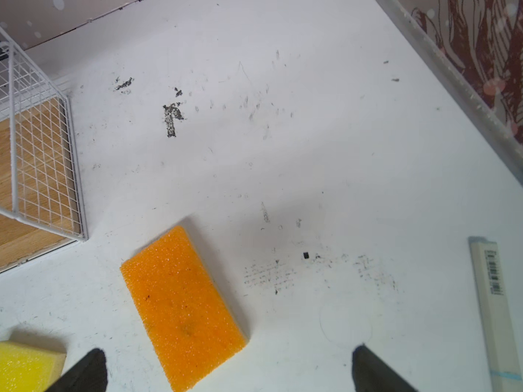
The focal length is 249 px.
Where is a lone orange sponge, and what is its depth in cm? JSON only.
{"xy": [184, 308], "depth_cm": 21.4}
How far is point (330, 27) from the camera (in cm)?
30.6
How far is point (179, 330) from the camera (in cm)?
20.9
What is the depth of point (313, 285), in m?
0.221
